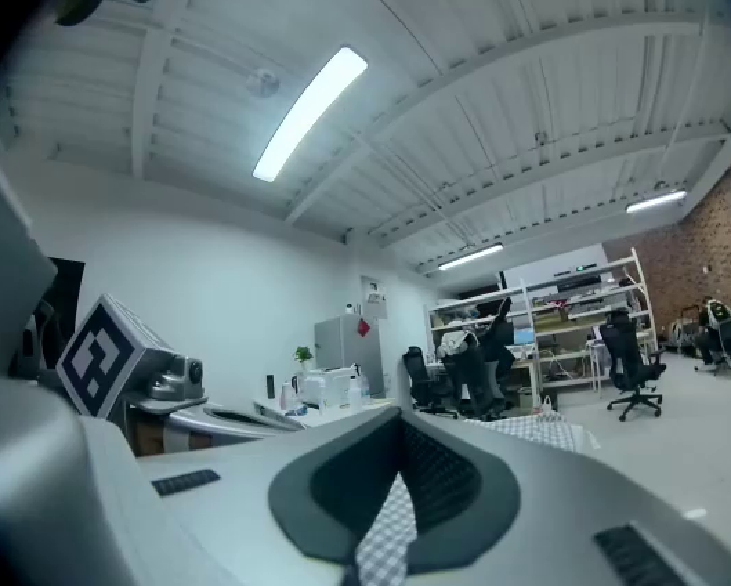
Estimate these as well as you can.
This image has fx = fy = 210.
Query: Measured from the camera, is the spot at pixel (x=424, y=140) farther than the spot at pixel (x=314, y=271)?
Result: No.
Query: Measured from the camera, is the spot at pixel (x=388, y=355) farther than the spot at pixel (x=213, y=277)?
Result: Yes.
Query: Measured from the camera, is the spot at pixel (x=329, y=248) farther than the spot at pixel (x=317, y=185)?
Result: Yes.
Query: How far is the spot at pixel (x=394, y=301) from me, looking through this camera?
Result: 3.17 m, roughly.
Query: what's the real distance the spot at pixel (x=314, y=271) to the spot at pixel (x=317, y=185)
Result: Close to 1.02 m.
